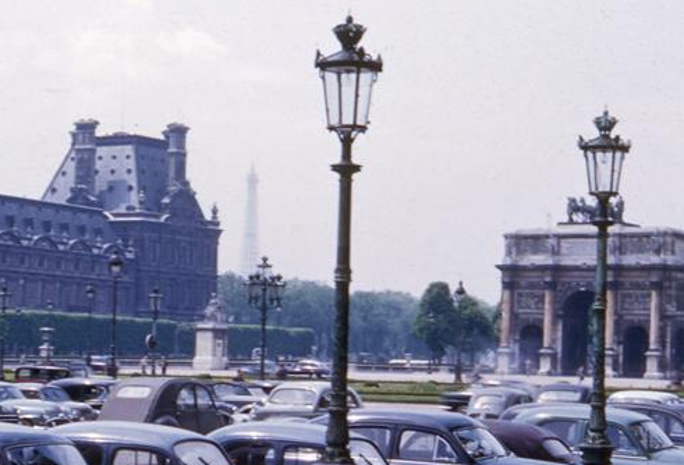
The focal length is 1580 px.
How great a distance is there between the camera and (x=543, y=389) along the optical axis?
32067 millimetres

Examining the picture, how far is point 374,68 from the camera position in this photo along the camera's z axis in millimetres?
12906

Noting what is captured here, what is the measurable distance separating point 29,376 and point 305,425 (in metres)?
30.0

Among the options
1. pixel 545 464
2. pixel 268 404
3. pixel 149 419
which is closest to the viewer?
pixel 545 464

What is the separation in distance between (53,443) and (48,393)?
76.6 ft

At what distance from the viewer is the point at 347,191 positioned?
1293 cm

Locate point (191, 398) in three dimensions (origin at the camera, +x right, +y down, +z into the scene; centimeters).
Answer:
(-255, 282, 2660)

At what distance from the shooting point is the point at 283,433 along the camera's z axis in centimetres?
1620

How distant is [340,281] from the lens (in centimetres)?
1262

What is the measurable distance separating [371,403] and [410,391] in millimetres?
11500

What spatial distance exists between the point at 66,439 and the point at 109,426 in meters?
0.91

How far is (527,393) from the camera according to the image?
3175 cm

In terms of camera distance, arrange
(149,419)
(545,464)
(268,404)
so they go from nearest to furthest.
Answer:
1. (545,464)
2. (149,419)
3. (268,404)

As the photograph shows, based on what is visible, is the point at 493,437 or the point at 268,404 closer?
the point at 493,437

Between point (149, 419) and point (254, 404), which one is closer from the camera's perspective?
point (149, 419)

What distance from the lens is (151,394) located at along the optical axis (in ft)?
84.3

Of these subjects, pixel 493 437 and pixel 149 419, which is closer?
pixel 493 437

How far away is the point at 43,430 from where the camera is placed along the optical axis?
13.3m

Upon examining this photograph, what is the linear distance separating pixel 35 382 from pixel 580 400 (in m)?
17.4

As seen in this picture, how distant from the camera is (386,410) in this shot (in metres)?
18.7

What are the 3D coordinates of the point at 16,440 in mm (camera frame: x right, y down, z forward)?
(-2625, 1678, 12574)

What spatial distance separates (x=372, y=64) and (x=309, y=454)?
484cm

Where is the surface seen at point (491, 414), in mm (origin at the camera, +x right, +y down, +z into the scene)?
(2690, 3289, 28644)
